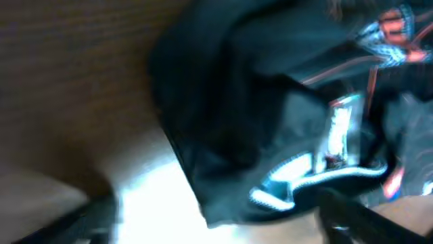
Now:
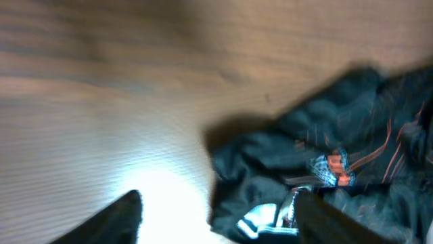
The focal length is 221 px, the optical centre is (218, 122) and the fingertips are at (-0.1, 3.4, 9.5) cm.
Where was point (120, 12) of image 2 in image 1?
out of view
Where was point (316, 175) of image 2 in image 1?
[371, 55]
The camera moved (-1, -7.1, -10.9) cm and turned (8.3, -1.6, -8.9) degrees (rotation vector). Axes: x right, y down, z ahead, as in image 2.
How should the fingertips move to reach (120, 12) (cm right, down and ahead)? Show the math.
Match in image 1: out of view, so can't triangulate
Depth by eye: about 15.7 cm
Right of the camera = (x - centre x) * depth / focal length = (120 - 218) * 15.7 / 221 = -7.0 cm
Down from the camera = (y - centre y) * depth / focal length = (12 - 122) * 15.7 / 221 = -7.8 cm
From the fingertips = (right, down, depth) - fingertips = (-7.0, -7.8, 15.7) - (-0.1, 3.4, 9.5) = (-6.9, -11.2, 6.2) cm
Between the fingers? no
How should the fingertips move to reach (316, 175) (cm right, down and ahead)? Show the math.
Match in image 1: (371, 55)
Lens distortion: small
With the camera's turn undone = (371, 55) rotated by (-8.3, 1.6, 8.9) degrees = (382, 112)
Shift in x = 382 - 316 = 66 px
Pixels from centre = 382 - 218 = 164 px
Depth = (focal length * move right - pixels from centre * move ahead) / shift = (221 * (-1) - 164 * (-10.9)) / 66 = (-221 - (-1787.6)) / 66 = 1566.6 / 66 = 23.7 cm
Right of the camera: about 10.7 cm
Down from the camera: about 5.8 cm
From the fingertips = (right, down, depth) - fingertips = (10.7, 5.8, 23.7) - (-0.1, 3.4, 9.5) = (10.8, 2.4, 14.2) cm
Between the fingers? no
